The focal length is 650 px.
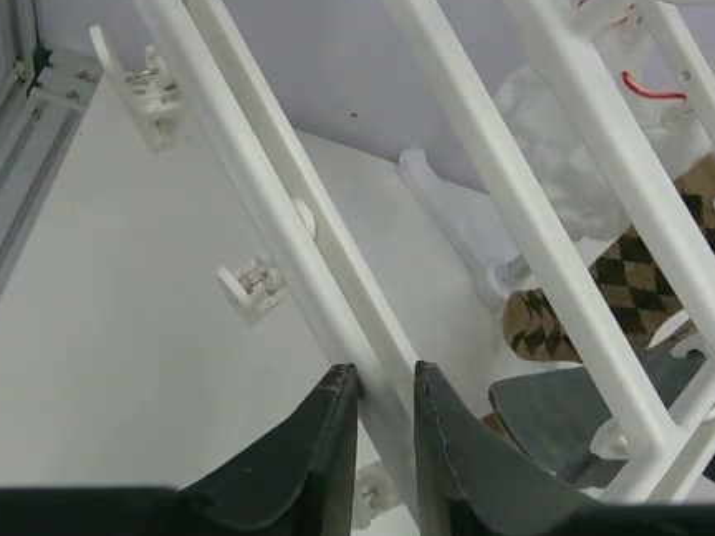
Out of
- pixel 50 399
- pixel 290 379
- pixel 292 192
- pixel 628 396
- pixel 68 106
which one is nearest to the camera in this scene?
pixel 292 192

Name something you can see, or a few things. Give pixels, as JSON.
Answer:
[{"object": "hanger", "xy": [275, 202]}, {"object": "brown-and-tan checkered sock", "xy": [636, 270]}]

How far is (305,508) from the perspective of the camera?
0.071 metres

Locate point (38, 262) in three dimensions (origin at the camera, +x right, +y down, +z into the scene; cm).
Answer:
(-27.6, -0.5, 56.7)

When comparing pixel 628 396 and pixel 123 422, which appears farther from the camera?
pixel 123 422

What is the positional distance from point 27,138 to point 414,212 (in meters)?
0.402

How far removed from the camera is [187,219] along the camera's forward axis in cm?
63.4

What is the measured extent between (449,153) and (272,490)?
27.31 inches

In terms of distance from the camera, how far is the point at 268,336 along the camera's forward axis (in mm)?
602

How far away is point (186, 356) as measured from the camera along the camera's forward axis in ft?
1.861

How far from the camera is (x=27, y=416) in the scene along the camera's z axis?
0.504m

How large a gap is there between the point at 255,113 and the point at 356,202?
0.547 m

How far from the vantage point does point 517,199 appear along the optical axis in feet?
0.690

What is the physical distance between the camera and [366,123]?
726 millimetres

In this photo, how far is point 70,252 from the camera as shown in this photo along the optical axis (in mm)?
580

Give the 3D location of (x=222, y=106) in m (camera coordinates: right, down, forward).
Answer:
(-0.033, -0.039, 0.160)

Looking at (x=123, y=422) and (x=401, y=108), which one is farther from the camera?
(x=401, y=108)

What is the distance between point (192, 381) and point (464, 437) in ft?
1.621
